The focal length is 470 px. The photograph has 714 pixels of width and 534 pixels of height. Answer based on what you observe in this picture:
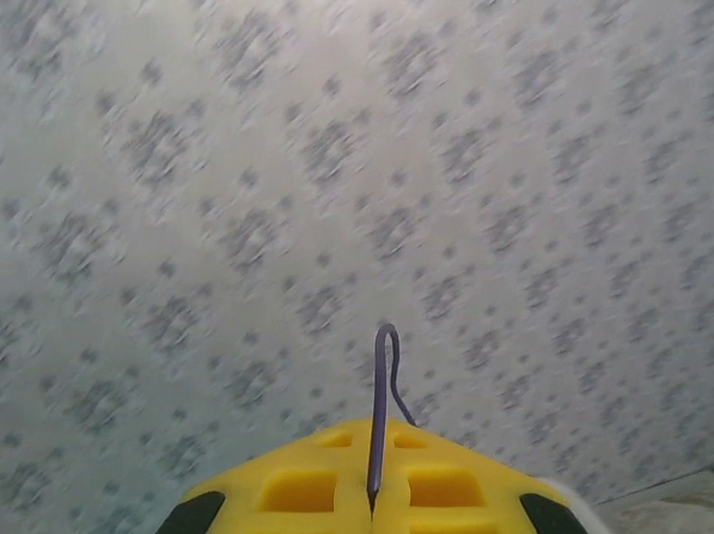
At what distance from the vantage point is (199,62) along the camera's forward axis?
295 millimetres

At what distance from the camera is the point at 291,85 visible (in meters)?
0.319

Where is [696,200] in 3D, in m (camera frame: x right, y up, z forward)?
(0.374, 0.074, 0.506)

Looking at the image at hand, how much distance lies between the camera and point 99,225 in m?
0.311

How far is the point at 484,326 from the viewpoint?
466 mm

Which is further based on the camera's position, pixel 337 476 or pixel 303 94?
pixel 303 94

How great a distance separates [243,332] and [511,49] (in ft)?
1.011

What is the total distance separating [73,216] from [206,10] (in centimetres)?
15.5

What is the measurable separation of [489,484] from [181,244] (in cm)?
30.8

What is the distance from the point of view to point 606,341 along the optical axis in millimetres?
545

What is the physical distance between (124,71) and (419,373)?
1.141ft

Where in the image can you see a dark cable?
(380,400)

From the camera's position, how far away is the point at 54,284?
0.315 m

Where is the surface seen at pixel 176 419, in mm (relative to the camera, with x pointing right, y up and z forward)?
(-149, -126, 386)

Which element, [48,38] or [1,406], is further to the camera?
[1,406]

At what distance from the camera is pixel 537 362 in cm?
51.5

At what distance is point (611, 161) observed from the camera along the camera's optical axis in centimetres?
44.3
